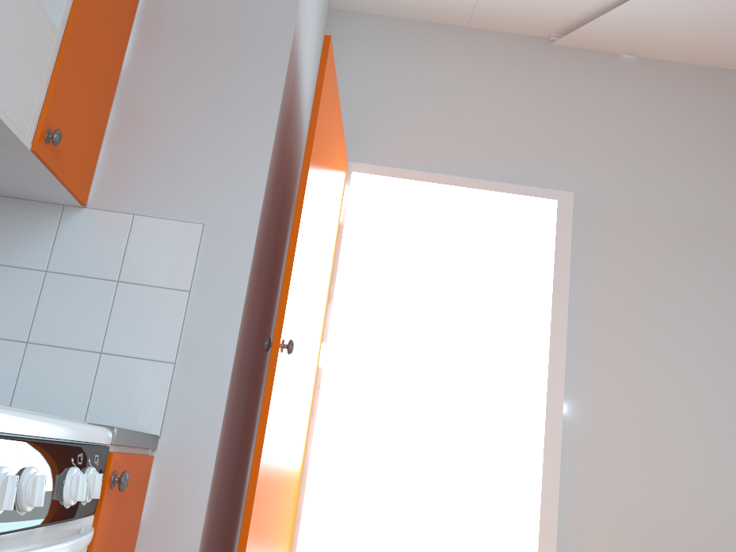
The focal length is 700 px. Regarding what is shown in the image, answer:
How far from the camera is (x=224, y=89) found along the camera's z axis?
1953 millimetres

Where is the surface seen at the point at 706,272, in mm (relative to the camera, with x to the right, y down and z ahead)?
(1364, -17, 2873)

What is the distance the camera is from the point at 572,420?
268 centimetres

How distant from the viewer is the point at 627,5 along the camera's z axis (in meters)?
2.81

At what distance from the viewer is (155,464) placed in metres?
1.68

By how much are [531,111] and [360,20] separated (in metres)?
0.86

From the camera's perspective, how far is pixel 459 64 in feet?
10.1

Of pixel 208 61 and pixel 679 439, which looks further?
pixel 679 439

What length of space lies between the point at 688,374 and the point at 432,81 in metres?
1.58

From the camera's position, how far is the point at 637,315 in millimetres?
2807

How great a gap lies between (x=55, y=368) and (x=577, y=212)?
2.08 metres

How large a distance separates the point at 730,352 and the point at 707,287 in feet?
0.87

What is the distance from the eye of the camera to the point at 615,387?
273cm

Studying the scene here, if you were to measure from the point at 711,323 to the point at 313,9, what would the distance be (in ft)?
6.39

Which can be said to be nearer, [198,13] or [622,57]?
[198,13]

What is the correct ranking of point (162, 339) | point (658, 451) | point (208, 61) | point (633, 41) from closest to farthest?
point (162, 339) → point (208, 61) → point (658, 451) → point (633, 41)

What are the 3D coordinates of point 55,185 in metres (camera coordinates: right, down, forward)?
(-0.77, -0.22, 1.70)

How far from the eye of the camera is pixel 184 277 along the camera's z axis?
1799 millimetres

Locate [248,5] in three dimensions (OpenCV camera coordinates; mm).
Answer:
(-350, -789, 2029)

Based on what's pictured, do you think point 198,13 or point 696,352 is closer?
point 198,13

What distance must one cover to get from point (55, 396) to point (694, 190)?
2.56 m

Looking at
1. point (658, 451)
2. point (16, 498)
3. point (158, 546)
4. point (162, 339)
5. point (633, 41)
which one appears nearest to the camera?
point (16, 498)

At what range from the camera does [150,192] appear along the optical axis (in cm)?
186
